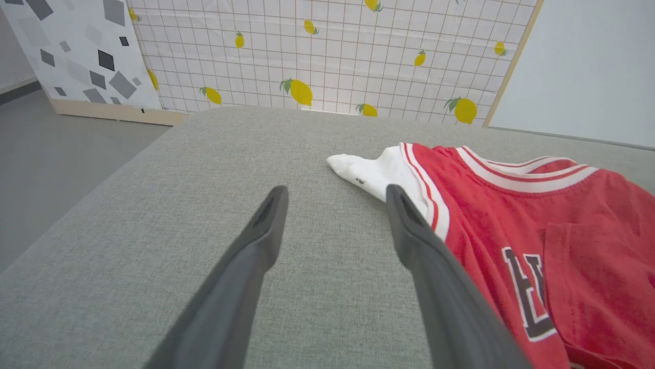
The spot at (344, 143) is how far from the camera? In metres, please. Roughly 0.320 m from the viewpoint.
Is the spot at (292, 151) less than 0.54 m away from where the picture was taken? Yes
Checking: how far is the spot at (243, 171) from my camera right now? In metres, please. 0.269 m or so.
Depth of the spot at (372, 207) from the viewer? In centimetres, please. That's 23.1 cm.
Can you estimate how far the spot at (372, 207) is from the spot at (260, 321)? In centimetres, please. Around 12.9 cm.
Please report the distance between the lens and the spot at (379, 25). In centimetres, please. About 74.2 cm.
